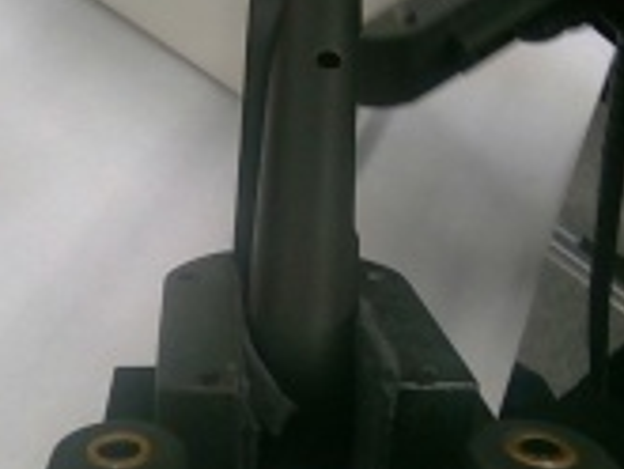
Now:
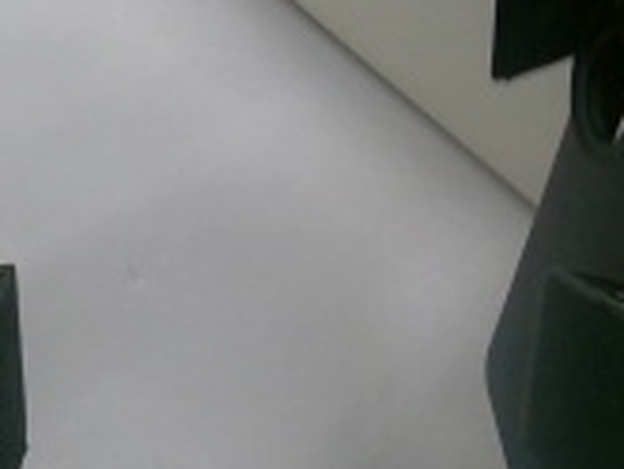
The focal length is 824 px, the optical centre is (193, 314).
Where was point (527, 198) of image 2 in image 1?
[234, 90]
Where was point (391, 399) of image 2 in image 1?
[119, 305]
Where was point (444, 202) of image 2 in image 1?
[157, 108]
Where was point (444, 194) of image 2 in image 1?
[157, 101]
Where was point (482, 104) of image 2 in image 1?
[176, 11]
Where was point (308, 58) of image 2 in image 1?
out of view
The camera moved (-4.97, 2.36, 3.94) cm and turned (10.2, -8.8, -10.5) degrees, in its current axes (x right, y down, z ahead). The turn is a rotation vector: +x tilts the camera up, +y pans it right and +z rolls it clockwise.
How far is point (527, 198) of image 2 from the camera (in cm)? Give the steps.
Match in image 1: (234, 90)
Lens distortion: small
Corrected for the turn = (234, 90) rotated by (-10.2, 8.8, 10.5) degrees = (386, 261)
Shift in x = 386 − 527 = -141 px
Pixels from centre = 386 − 193 = 193 px
Depth = (focal length × move right − pixels from centre × move ahead) / shift = (824 × (-4.97) − 193 × 3.94) / (-141) = (-4095.28 − 760.42) / (-141) = -4855.7 / (-141) = 34.4 cm
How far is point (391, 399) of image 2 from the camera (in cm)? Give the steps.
Match in image 1: (119, 305)
Lens distortion: small
Corrected for the turn = (119, 305) rotated by (-10.2, 8.8, 10.5) degrees = (235, 450)
Shift in x = 235 − 391 = -156 px
Pixels from centre = 235 − 193 = 42 px
Depth = (focal length × move right − pixels from centre × move ahead) / shift = (824 × (-4.97) − 42 × 3.94) / (-156) = (-4095.28 − 165.48) / (-156) = -4260.76 / (-156) = 27.3 cm
